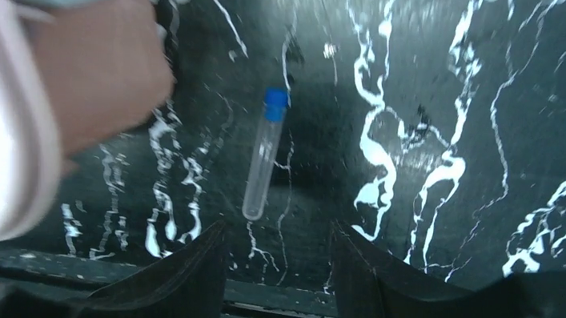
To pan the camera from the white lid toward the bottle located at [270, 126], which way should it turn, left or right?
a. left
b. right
b
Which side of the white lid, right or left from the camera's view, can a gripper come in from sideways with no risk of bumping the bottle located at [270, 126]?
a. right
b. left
b
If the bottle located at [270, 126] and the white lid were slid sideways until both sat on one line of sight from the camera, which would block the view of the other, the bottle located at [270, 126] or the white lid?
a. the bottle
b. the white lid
b
